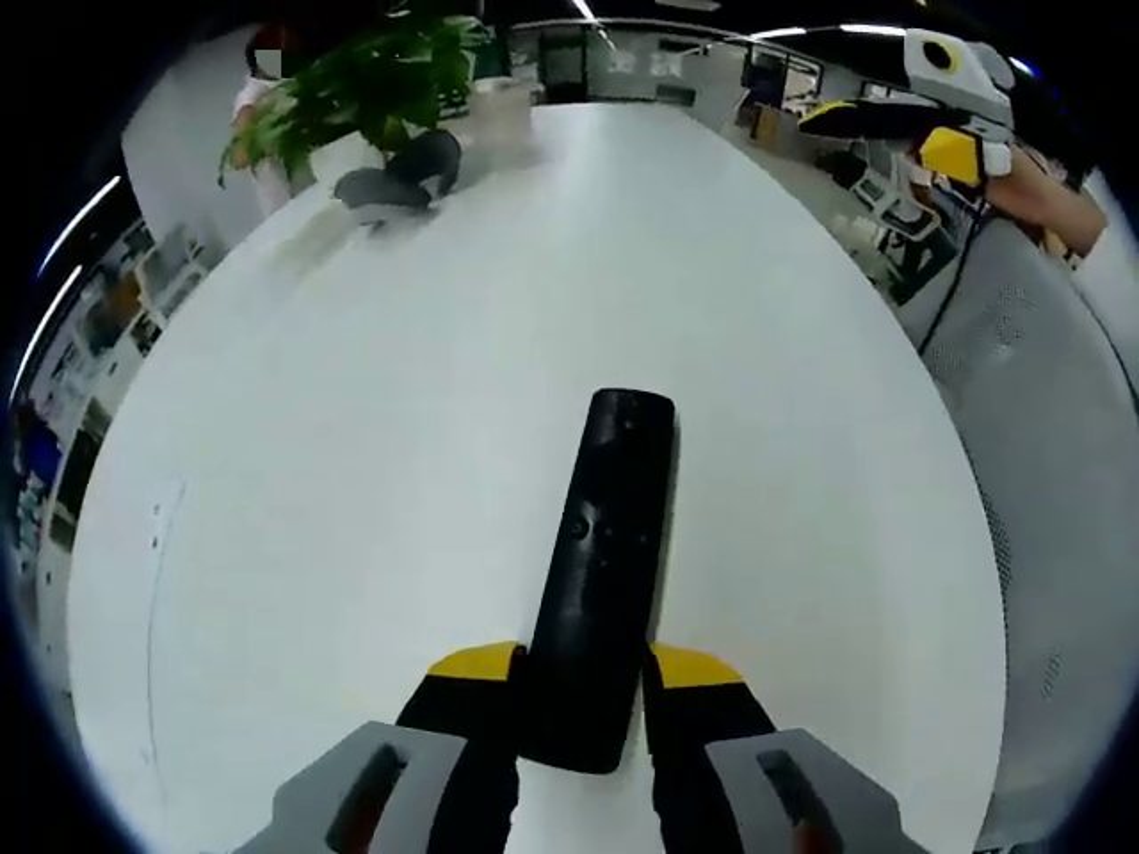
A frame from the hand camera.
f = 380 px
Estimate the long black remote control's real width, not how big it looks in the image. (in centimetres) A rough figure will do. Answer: 4 cm.
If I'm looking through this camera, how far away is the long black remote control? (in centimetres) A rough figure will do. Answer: 10 cm.
